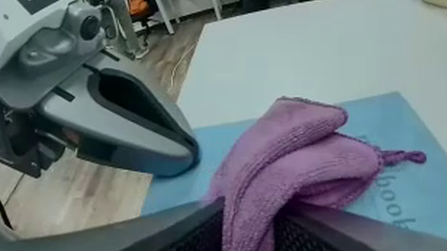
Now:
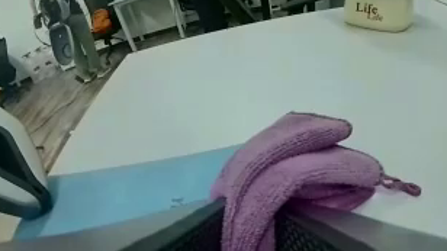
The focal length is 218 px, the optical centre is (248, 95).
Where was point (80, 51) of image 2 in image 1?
[120, 33]
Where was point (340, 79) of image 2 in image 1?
[442, 47]
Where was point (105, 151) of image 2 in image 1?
[237, 105]
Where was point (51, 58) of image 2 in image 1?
hidden
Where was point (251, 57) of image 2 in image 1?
[350, 26]
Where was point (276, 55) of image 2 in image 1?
[374, 25]
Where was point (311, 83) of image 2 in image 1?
[420, 49]
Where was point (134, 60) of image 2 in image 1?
[217, 28]
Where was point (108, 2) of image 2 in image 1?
out of view
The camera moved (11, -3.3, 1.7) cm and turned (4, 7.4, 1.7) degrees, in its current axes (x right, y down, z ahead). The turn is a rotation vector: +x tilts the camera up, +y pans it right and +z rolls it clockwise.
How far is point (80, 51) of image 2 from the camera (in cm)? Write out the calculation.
Match in image 1: (120, 33)
Lens distortion: too large to triangulate
Depth by eye ≈ 236.2 cm
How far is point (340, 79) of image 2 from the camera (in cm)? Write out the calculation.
Match in image 1: (442, 47)
Lens distortion: too large to triangulate
Depth by eye ≈ 23.9 cm
